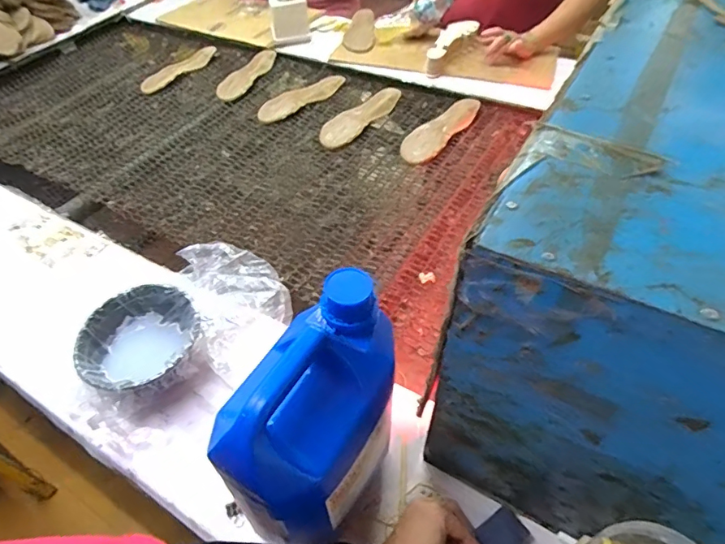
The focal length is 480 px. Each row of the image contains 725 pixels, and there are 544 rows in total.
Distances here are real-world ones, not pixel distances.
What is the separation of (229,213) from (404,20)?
2.592 ft

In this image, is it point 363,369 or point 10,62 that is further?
point 10,62

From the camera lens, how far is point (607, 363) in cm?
33.6

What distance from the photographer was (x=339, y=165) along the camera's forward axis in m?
1.04

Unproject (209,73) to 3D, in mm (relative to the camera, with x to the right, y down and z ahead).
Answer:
(-436, -563, 1331)

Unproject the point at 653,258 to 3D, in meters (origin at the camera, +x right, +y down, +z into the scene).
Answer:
(0.180, -0.008, 0.318)

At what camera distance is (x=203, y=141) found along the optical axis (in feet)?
3.62

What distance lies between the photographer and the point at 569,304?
31.8 centimetres

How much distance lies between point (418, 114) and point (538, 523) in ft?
2.99

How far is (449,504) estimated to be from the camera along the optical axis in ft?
1.68

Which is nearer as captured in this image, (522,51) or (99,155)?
(99,155)

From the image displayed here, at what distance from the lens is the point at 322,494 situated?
374 mm

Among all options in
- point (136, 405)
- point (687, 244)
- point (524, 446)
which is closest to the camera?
point (687, 244)

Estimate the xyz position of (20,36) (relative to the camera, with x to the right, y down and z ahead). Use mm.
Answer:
(-964, -664, 1278)

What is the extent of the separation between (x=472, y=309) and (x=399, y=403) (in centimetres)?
28.7

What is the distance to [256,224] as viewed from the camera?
926 mm

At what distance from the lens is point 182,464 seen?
0.62 meters

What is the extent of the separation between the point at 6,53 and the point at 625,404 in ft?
5.55

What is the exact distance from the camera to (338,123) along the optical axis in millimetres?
1120

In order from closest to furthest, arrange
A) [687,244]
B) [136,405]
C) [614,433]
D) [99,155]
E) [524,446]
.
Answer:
[687,244], [614,433], [524,446], [136,405], [99,155]

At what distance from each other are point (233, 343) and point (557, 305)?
460 mm

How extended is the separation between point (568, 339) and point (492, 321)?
0.167ft

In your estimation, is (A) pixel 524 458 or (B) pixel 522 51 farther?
(B) pixel 522 51
